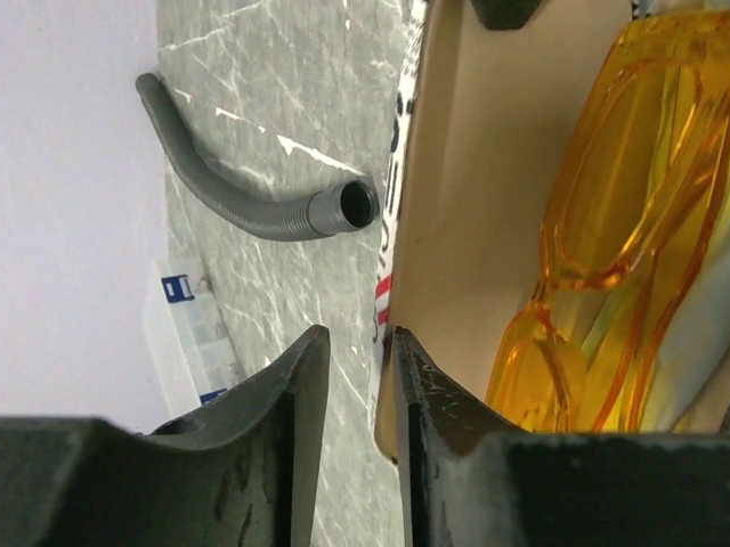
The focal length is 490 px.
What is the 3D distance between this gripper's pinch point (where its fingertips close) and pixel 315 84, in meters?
0.181

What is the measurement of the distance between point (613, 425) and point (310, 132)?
0.226 m

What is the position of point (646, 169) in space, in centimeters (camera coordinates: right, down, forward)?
(6.9, -2.6, 11.8)

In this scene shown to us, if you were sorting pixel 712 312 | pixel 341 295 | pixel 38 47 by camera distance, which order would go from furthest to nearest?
pixel 38 47 → pixel 341 295 → pixel 712 312

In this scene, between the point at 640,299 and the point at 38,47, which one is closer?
the point at 640,299

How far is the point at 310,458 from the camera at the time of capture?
11.3cm

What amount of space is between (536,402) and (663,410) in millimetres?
33

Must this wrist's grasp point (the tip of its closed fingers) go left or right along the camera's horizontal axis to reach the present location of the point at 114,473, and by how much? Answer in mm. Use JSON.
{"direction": "left", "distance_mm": 18}

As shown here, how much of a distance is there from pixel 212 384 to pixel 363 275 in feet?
0.741

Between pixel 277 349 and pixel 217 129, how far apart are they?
187 millimetres

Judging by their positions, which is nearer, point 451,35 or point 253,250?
point 451,35

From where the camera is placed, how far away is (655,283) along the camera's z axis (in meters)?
0.117

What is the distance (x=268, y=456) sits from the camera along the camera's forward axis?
0.234ft

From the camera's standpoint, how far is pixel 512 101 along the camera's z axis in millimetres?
124

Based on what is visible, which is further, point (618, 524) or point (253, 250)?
point (253, 250)

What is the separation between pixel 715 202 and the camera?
105 millimetres

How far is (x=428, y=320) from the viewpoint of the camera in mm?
141

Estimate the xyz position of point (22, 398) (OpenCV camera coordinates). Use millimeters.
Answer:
(-394, 144, 574)

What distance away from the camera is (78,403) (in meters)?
0.618

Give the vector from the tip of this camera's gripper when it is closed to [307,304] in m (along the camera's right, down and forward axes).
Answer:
(-0.037, 0.002, 0.178)

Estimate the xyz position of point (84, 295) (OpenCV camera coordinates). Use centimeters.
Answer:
(-31.8, 2.5, 56.7)

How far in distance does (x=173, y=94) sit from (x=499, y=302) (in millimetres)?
445

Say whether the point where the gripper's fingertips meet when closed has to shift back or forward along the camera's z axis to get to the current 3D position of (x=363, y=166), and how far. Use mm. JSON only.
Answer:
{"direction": "forward", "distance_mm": 105}

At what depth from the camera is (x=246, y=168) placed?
372 millimetres

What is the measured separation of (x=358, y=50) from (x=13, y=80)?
0.385m

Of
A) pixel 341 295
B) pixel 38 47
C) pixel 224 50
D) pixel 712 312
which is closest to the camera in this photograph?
pixel 712 312

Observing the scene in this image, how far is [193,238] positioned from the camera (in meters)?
0.511
